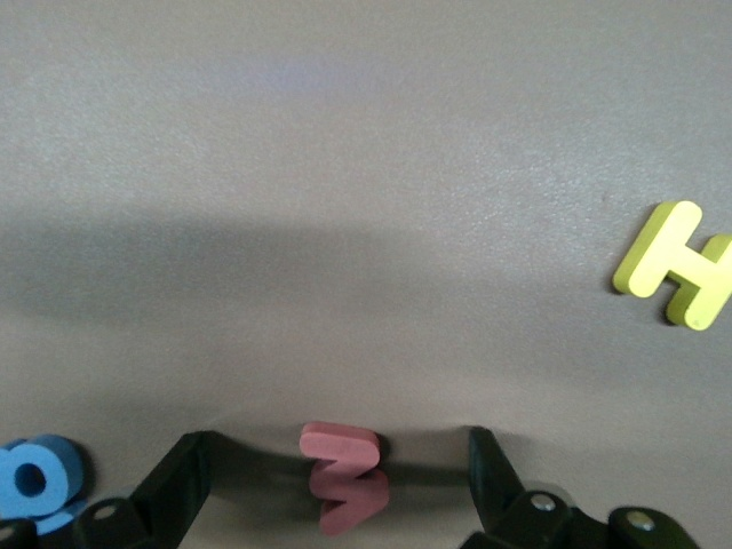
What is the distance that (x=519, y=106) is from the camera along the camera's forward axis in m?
0.134

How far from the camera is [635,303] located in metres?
0.139

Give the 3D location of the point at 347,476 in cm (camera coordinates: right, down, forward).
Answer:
(-0.7, 6.2, 13.7)

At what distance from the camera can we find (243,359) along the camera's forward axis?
0.464 ft

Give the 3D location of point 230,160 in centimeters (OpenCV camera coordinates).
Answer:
(-4.2, -3.5, 13.5)

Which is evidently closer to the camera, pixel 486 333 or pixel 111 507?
pixel 111 507

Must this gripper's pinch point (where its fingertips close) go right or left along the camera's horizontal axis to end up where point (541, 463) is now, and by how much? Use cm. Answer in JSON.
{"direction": "right", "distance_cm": 6.8}

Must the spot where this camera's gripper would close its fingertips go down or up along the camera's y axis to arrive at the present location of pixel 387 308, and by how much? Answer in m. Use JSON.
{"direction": "up", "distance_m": 0.050}

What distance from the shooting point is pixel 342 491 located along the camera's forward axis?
13.8 centimetres

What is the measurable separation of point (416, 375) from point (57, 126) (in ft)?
0.446

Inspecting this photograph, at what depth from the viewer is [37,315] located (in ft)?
0.461

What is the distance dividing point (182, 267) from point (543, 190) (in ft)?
0.378

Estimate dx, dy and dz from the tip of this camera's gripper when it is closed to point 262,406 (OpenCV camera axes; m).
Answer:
(-0.024, -0.018, -0.021)

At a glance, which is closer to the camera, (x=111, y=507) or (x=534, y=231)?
(x=111, y=507)

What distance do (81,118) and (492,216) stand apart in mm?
130

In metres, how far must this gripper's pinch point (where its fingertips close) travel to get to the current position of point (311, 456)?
0.027

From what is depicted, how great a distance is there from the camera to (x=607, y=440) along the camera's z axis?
0.471 feet

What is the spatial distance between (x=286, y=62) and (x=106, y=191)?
0.068m

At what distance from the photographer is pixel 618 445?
144 millimetres

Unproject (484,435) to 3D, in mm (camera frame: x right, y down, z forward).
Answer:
(37, 51, 140)

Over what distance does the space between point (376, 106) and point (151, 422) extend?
12.4 centimetres

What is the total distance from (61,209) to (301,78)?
8.5 cm

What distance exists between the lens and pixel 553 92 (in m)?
0.133

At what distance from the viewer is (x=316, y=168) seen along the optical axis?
135 millimetres
